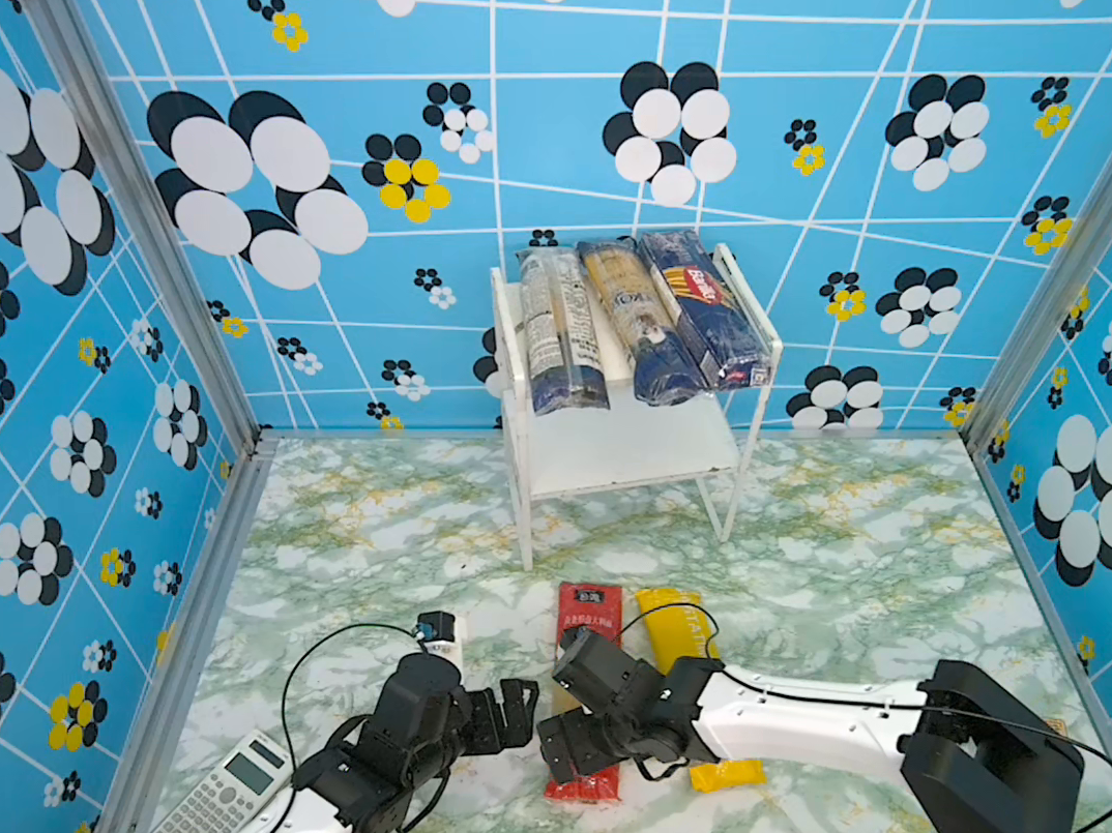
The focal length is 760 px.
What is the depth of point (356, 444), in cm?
121.7
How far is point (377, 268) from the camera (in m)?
1.052
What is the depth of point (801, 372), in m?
1.187
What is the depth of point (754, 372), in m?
0.790
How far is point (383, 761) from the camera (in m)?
0.646
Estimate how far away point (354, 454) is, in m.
1.201
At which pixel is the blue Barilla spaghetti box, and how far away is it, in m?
(705, 300), 0.831 m
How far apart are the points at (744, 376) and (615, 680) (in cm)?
34.0
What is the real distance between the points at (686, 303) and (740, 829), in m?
0.587
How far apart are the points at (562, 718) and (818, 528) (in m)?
0.522
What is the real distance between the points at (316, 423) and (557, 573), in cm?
50.4
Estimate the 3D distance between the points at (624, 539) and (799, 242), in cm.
46.6
